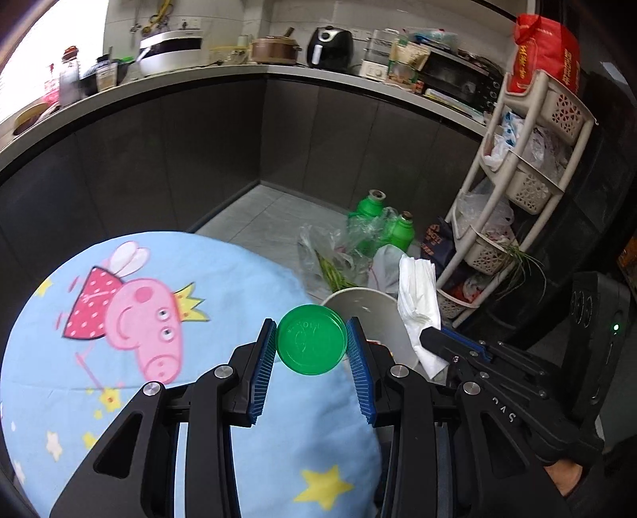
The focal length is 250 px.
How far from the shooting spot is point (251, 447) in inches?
6.99

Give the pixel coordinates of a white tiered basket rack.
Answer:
(517, 191)

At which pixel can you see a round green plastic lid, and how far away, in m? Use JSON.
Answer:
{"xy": [311, 339], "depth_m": 0.122}

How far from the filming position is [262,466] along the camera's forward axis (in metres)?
0.17

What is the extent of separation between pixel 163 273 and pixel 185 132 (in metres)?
0.80

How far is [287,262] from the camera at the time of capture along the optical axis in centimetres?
112.5

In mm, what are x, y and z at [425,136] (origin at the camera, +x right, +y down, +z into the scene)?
(526, -613, 937)

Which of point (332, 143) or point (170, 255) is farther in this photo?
point (332, 143)

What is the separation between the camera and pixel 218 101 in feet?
2.77

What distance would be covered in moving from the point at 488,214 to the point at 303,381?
702 mm

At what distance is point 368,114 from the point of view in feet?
3.23

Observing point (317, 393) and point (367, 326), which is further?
point (367, 326)

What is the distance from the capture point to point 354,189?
129.1 cm

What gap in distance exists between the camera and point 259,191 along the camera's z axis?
148.3cm

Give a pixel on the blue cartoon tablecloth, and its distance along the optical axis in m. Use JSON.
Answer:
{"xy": [159, 358], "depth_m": 0.216}

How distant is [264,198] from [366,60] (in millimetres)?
1048

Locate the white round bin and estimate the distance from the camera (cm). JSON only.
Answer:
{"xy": [382, 318], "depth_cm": 48.1}

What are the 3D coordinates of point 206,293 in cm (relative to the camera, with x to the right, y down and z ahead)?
(-13.3, 3.1, 28.4)

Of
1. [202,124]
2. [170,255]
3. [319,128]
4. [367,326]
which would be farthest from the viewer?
[319,128]

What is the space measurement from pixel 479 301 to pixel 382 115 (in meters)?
0.92

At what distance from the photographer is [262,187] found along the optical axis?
152.6cm
